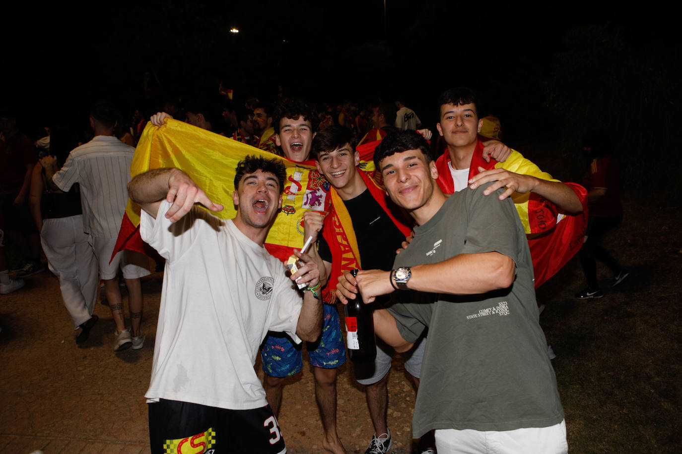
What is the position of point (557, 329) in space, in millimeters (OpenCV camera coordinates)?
(2688, 1272, 5332)

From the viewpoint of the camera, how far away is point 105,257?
5180 millimetres

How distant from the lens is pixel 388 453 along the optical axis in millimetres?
3625

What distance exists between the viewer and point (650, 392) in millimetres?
4027

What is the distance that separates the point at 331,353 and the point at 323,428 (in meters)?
0.80

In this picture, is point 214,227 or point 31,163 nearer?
point 214,227

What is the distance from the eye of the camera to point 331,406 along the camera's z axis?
11.8 ft

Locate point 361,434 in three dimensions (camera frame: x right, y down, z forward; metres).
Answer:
(0.18, 1.87, 3.88)

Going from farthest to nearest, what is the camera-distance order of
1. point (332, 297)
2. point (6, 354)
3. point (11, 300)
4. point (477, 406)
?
point (11, 300) → point (6, 354) → point (332, 297) → point (477, 406)

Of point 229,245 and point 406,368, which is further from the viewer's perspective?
point 406,368

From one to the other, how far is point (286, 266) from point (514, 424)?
1.67 metres

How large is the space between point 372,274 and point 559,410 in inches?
40.6

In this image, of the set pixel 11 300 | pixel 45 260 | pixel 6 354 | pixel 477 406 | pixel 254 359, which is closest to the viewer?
pixel 477 406

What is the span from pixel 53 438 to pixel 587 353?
548cm

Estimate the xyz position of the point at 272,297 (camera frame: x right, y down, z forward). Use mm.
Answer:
(-441, 457, 2775)

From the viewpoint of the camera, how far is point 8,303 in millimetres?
7094

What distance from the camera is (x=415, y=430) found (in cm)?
211

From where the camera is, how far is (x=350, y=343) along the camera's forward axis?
269 centimetres

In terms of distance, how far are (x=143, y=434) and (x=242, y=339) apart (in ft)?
7.48

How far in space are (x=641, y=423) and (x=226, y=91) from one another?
35.2ft

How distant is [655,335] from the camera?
15.8ft

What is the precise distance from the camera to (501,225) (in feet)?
6.33

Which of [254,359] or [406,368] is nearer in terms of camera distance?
[254,359]
